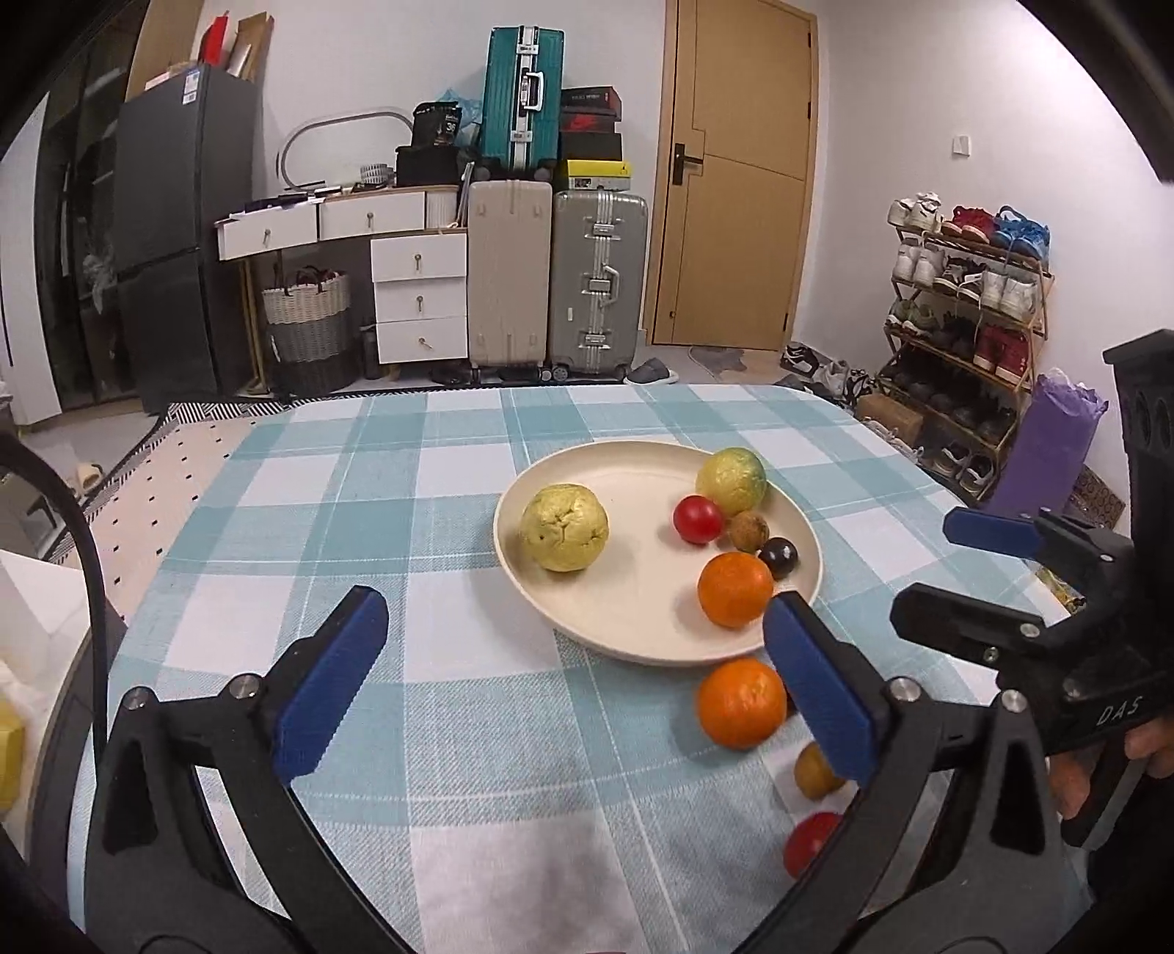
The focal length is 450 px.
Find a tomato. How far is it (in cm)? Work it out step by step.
Pixel: (698, 521)
Endpoints: (679, 534), (716, 506)
Span in pixels = sqrt((716 - 679)^2 + (534 - 506)^2) = 46 px
True span ≈ 3.5 cm
Distance from the camera = focal length * true span / span in pixels = 450 * 3.5 / 46 = 34.2 cm
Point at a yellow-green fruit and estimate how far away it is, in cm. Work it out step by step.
Pixel: (564, 521)
Endpoints: (564, 483), (564, 572)
Span in pixels = 572 - 483 = 89 px
True span ≈ 5.6 cm
Distance from the camera = focal length * true span / span in pixels = 450 * 5.6 / 89 = 28.3 cm
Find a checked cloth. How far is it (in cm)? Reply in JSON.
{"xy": [511, 789], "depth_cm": 17.1}
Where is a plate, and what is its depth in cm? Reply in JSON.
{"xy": [633, 604], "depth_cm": 27.7}
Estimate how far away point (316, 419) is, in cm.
47.1
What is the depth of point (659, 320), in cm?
244.4
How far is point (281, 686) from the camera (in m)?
0.06
